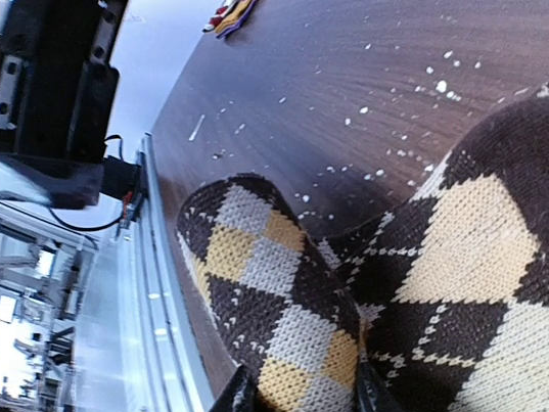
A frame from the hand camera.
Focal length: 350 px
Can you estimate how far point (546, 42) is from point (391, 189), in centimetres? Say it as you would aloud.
Eight centimetres.
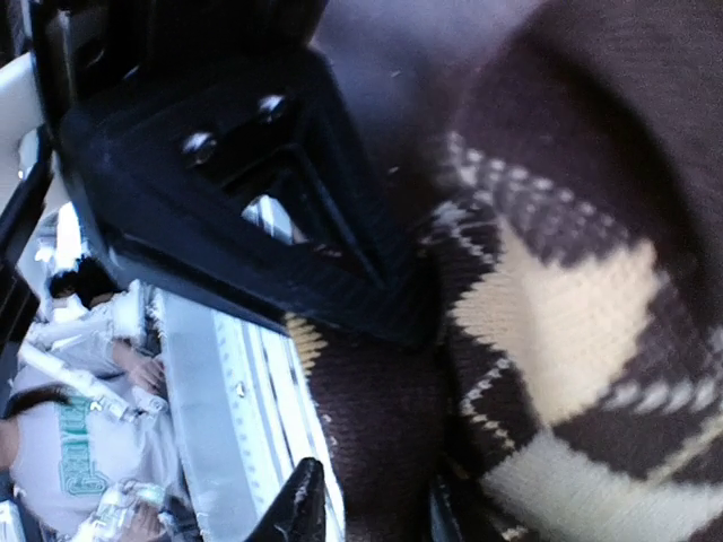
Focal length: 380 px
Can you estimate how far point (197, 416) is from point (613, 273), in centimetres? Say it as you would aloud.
Forty-two centimetres.
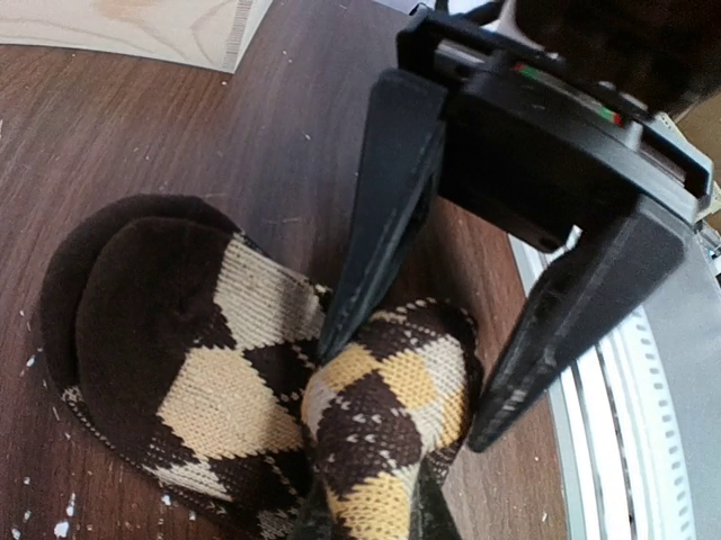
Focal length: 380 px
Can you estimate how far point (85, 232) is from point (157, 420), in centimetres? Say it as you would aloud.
Six centimetres.
